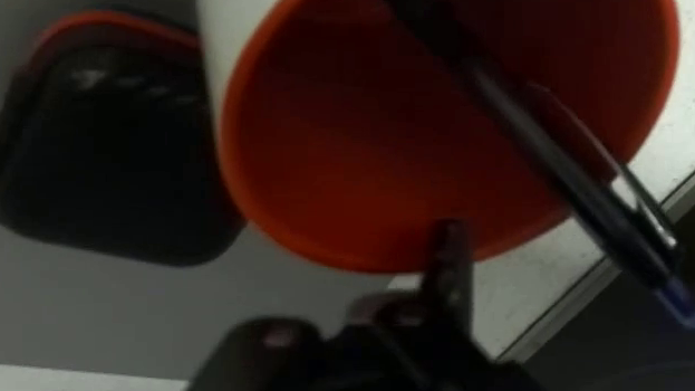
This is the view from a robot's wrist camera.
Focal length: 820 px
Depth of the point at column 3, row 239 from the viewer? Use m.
Its depth is about 0.273 meters.
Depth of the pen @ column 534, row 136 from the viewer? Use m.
Its depth is about 0.141 meters.
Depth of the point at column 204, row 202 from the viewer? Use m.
Its depth is about 0.236 meters.
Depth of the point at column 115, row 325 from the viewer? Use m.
Its depth is about 0.314 meters.
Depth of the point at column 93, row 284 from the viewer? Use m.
Its depth is about 0.296 meters.
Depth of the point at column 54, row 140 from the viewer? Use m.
Its depth is about 0.211 meters.
